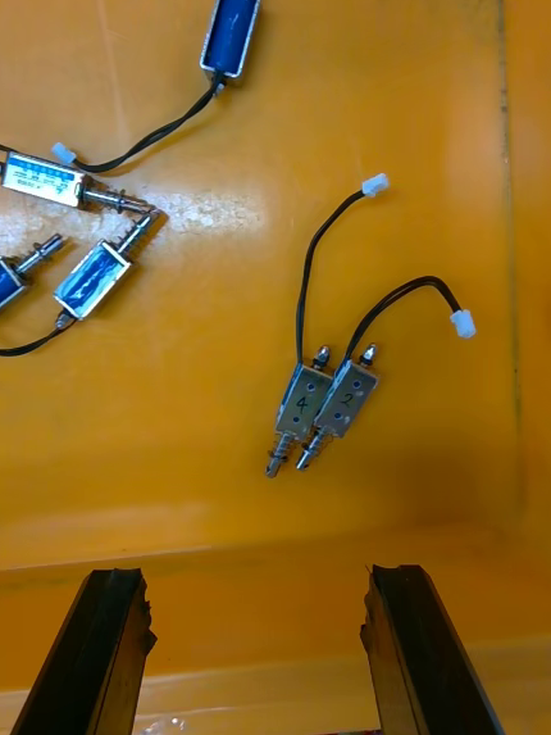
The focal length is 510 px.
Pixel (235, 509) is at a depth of 9 inches.
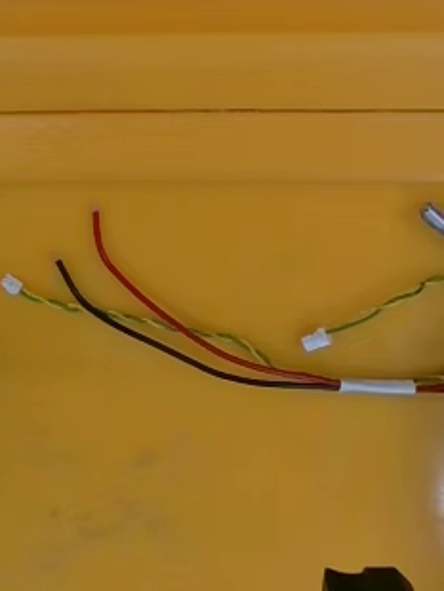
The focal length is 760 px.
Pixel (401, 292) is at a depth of 9 inches.
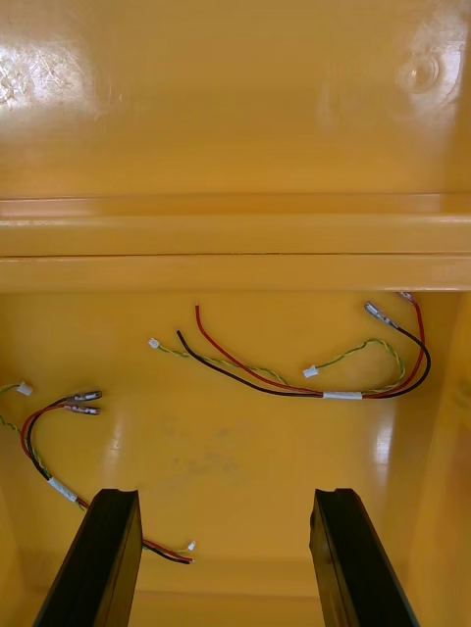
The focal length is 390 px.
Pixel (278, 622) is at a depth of 12 inches.
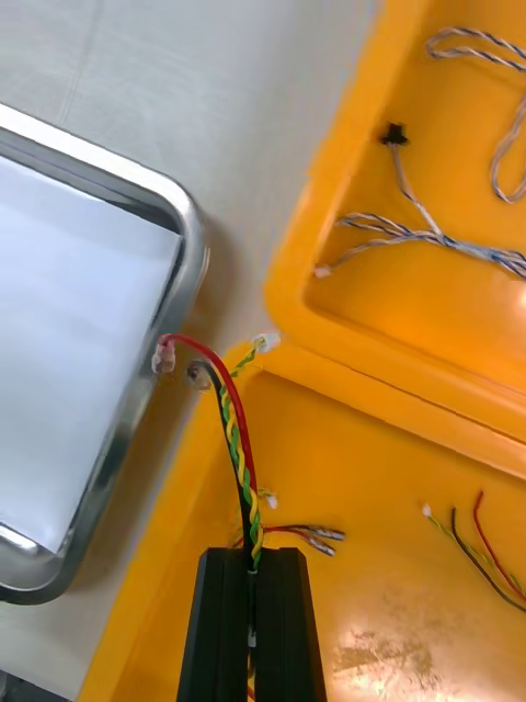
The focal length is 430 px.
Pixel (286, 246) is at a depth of 7 inches.
